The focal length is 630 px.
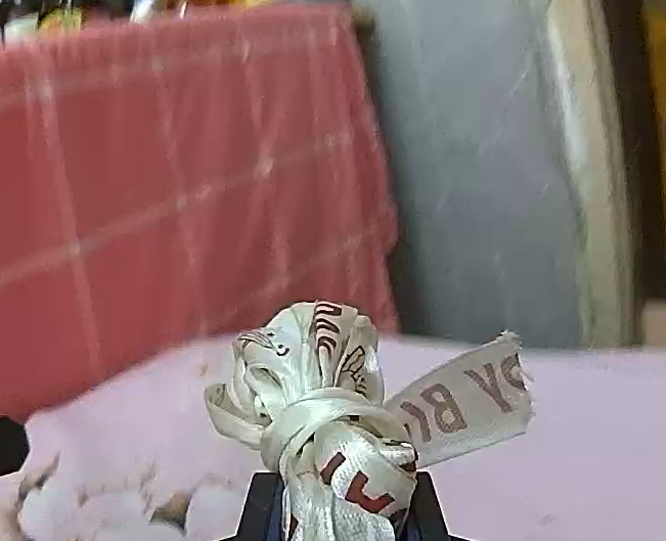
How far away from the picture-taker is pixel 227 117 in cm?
50.4

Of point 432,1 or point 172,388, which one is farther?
point 432,1

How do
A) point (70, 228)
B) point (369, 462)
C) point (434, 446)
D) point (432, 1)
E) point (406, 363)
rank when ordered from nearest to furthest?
1. point (369, 462)
2. point (434, 446)
3. point (406, 363)
4. point (70, 228)
5. point (432, 1)

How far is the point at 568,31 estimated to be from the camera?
60.8 cm

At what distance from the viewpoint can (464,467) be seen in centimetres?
24.6

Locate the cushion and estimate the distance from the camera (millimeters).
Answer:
[646, 486], 201 millimeters

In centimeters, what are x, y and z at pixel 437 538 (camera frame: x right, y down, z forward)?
(1.7, 4.2, 9.3)

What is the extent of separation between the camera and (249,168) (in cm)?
52.8

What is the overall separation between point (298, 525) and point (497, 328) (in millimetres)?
699

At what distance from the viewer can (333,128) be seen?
2.043 feet

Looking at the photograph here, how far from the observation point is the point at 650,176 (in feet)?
4.366

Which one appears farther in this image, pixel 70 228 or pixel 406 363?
pixel 70 228

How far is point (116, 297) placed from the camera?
430 mm

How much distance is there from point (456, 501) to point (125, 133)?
1.086ft

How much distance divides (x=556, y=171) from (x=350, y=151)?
0.758 ft

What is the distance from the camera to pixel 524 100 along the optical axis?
0.657 m

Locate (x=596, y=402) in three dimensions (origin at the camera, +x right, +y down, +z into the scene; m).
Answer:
(0.121, 0.058, 0.266)

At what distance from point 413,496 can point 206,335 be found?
1.362 feet
